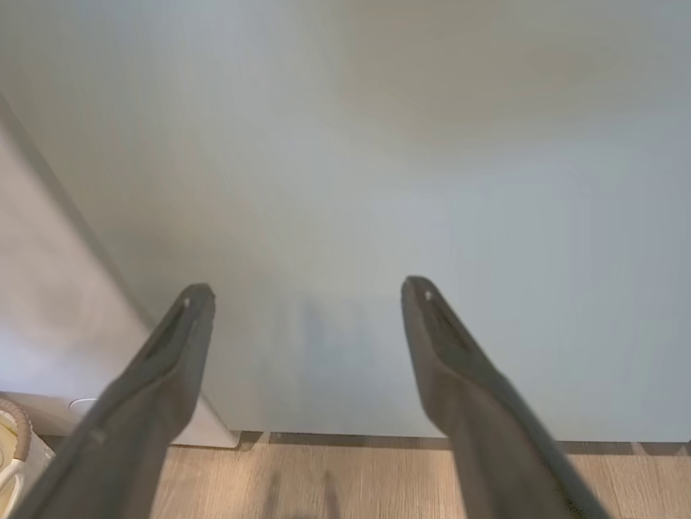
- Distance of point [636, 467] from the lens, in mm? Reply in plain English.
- Along the camera's viewing axis, point [636, 467] is 474 mm out.
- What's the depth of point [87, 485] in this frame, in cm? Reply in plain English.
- In this image, the depth of point [87, 485] is roughly 6.0 cm.
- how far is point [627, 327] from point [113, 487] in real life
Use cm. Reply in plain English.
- The vector from point [113, 487] to point [627, 327] has a length of 31.5 cm.
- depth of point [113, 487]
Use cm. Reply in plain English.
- Looking through the camera, point [113, 487] is about 6.2 cm away.
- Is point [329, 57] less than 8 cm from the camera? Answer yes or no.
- No.
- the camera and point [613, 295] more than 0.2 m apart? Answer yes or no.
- Yes.
